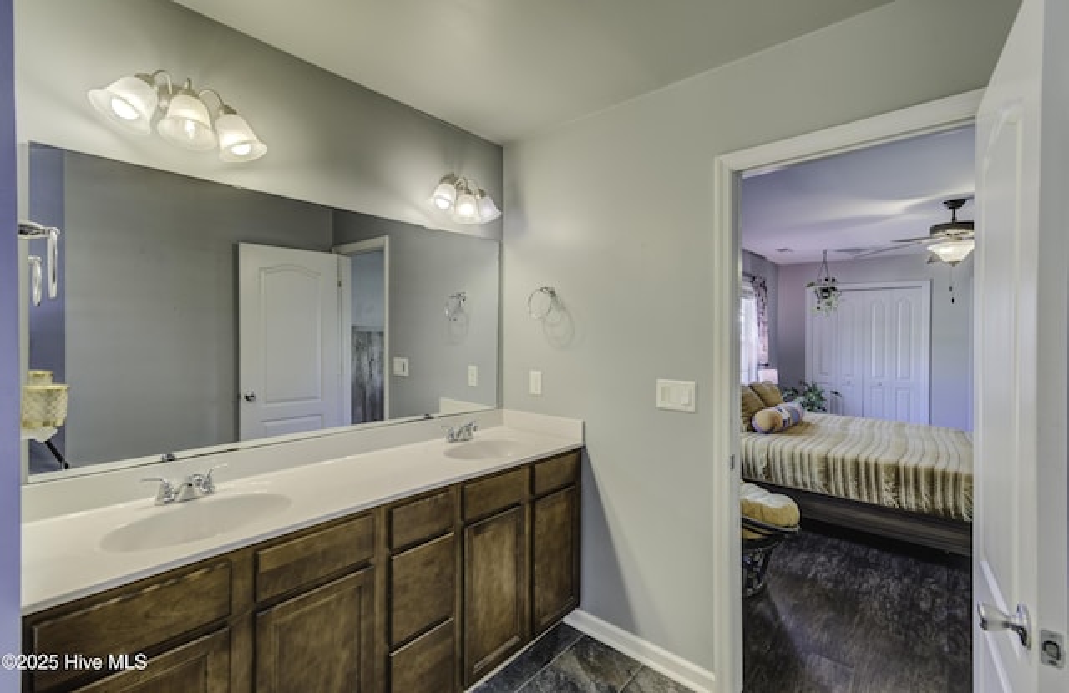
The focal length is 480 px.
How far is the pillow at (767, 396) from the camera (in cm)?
453.5
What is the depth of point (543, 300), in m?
2.428
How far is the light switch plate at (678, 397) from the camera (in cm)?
196.1
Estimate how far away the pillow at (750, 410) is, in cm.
418.6
